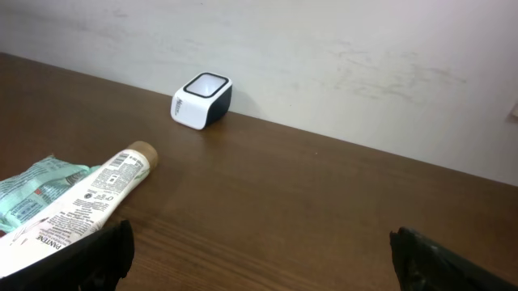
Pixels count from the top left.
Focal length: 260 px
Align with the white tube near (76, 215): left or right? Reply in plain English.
The lateral correction needed for the white tube near (76, 215) is to the left.

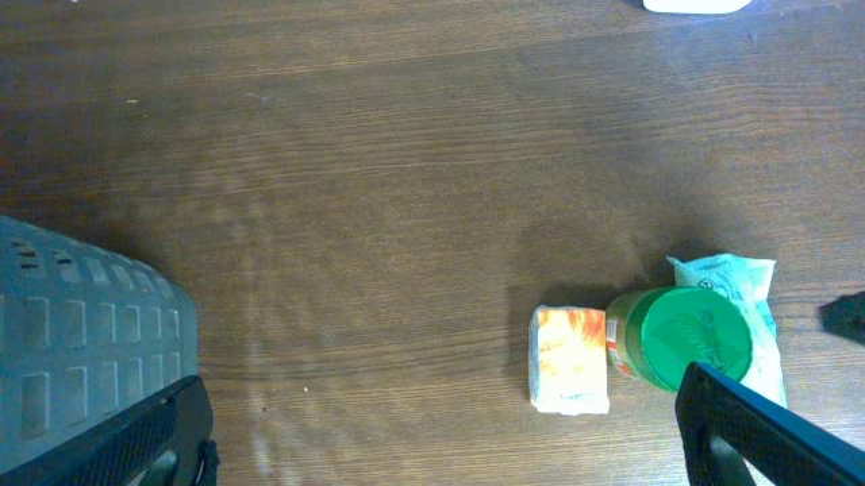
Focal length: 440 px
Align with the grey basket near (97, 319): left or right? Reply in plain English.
The lateral correction needed for the grey basket near (97, 319) is to the left.

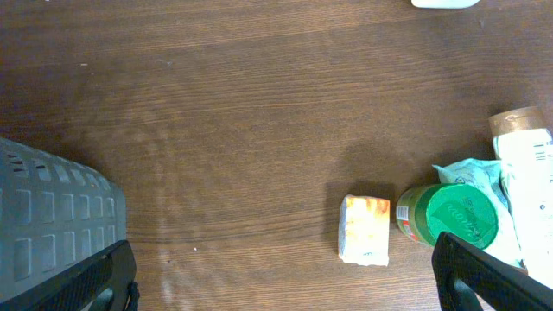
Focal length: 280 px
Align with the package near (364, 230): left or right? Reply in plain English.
The lateral correction needed for the package near (364, 230) is to the right.

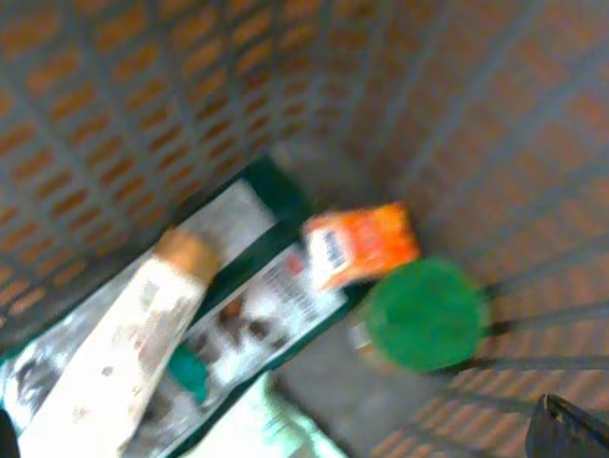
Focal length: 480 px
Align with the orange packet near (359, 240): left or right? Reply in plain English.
The lateral correction needed for the orange packet near (359, 240) is to the right.

